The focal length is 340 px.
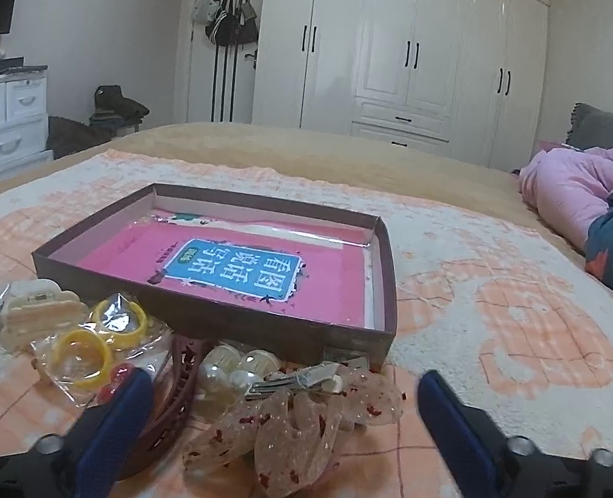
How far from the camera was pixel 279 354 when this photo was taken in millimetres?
222

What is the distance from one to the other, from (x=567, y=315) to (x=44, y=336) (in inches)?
20.25

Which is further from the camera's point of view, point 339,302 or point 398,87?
point 398,87

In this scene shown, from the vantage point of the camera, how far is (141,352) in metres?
0.182

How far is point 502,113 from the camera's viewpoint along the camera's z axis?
231.1cm

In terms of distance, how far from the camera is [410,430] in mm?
174

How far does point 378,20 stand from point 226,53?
4.896ft

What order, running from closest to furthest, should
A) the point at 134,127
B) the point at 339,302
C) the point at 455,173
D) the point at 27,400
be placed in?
1. the point at 27,400
2. the point at 339,302
3. the point at 455,173
4. the point at 134,127

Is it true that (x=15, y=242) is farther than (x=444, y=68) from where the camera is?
No

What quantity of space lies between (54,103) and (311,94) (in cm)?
186.3

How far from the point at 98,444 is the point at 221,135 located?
1.278 m

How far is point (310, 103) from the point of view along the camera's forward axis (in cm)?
252.9

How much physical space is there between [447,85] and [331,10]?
1.059 metres

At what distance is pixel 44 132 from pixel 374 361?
1803 millimetres

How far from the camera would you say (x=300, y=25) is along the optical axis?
2274 millimetres

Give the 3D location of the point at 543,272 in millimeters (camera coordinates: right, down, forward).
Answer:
(349, 26, 416)

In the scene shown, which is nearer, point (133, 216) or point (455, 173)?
point (133, 216)

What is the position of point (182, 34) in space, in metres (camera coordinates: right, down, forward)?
(-1.202, -2.224, 2.821)

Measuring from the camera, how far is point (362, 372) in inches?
5.63

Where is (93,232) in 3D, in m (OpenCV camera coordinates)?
(-0.225, -0.023, 0.314)

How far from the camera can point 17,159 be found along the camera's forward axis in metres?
1.098

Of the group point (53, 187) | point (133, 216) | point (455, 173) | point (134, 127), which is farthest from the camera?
point (134, 127)

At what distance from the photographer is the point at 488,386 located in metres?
0.210
